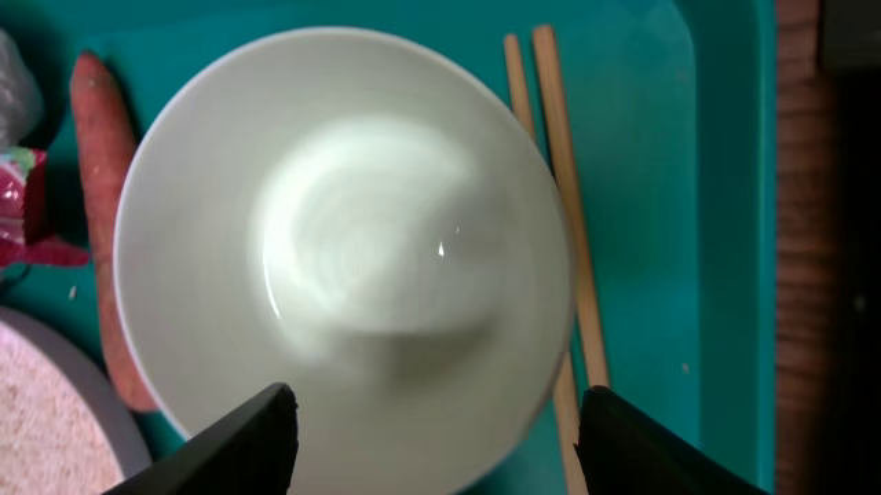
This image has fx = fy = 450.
Question: For the next grasp on the white bowl seen at (344, 266), shift left or shift right?
Answer: Left.

